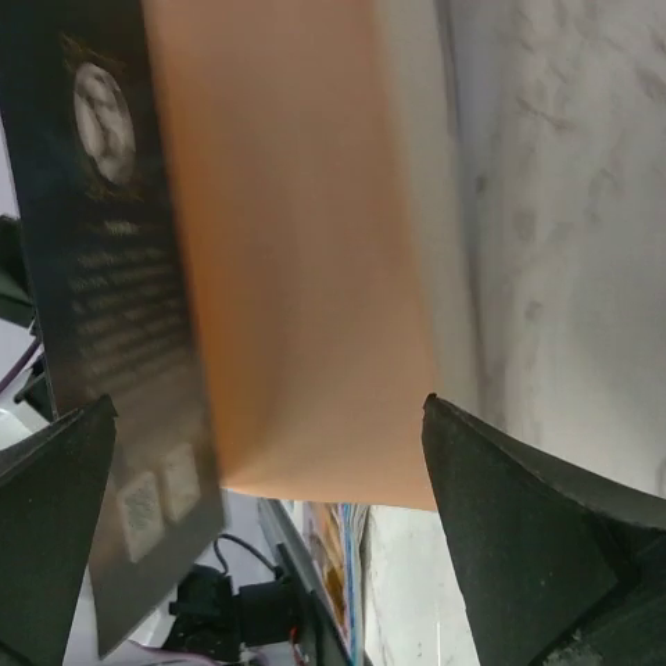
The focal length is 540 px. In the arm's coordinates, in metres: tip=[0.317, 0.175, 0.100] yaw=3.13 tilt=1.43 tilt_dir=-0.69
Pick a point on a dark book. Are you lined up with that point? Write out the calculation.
Dark book: pixel (70, 58)
Where the gripper would land, going straight down: (573, 389)
Gap right in the image ≈ -0.022 m
Gap up in the image ≈ 0.095 m
Image right, in the arm's axes = (cos(yaw), sin(yaw)) = (cos(3.13), sin(3.13)) = (-1.000, 0.012)
Image up, in the arm's axes = (-sin(yaw), cos(yaw)) = (-0.012, -1.000)
Move = gap right * image right + gap up * image up = -0.022 * (-1.000, 0.012) + 0.095 * (-0.012, -1.000) = (0.021, -0.095) m
New position = tip + move = (0.317, 0.175) + (0.021, -0.095) = (0.338, 0.080) m
Distance to move = sqrt(0.021^2 + (-0.095)^2) = 0.097 m
Lined up (within 0.02 m)? 0.097 >= 0.02, so no
